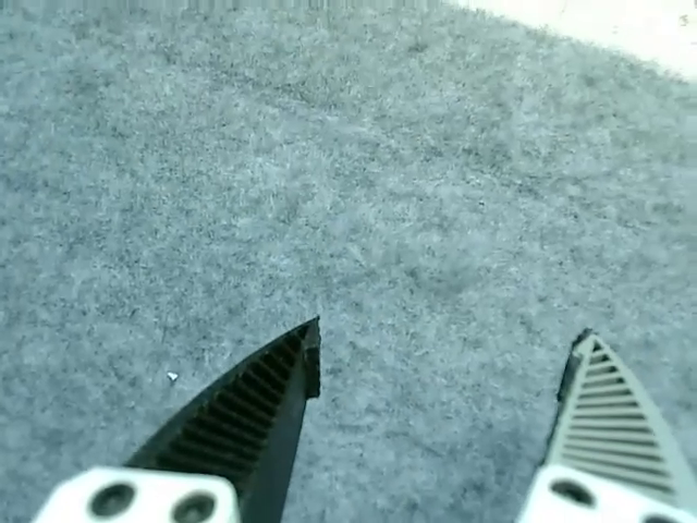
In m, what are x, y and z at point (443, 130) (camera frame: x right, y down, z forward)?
(0.034, -0.047, 0.175)

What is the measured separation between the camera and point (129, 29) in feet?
0.620

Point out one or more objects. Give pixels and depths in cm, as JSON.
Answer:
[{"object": "carpet", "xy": [218, 163], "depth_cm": 17.2}]

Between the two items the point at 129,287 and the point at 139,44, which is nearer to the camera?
the point at 129,287

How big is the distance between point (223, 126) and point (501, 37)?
0.109m

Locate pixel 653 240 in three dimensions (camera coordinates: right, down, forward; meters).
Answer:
(0.100, -0.007, 0.161)

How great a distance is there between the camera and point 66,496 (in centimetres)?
7.1

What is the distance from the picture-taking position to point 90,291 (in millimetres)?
158

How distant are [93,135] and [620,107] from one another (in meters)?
0.188

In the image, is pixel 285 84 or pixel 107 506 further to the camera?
pixel 285 84

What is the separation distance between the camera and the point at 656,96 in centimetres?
17.8

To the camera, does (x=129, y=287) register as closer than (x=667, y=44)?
Yes

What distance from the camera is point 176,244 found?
0.163 meters

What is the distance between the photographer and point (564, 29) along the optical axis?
0.187 meters

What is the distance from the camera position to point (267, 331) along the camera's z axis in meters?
0.154

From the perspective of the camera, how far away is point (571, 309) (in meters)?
0.155

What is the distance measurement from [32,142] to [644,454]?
0.658 ft

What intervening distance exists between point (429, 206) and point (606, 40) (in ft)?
0.318
